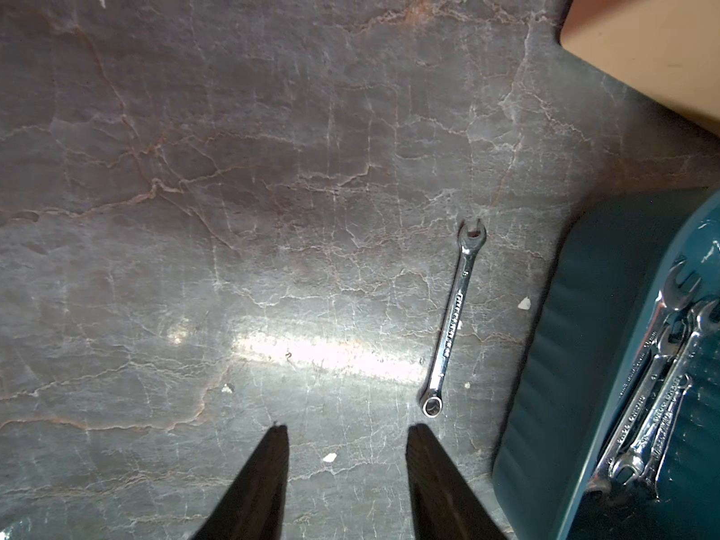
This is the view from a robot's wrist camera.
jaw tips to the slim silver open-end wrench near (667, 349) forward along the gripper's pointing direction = 11.1cm.
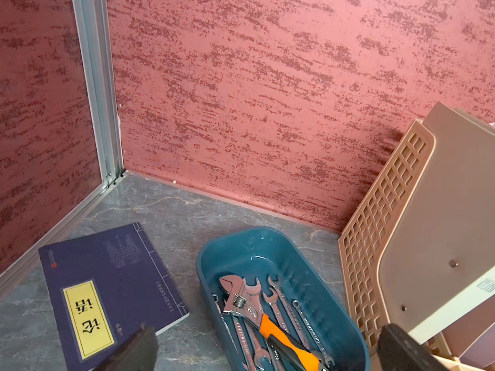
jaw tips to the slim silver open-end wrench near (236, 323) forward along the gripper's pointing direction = 16.4cm.
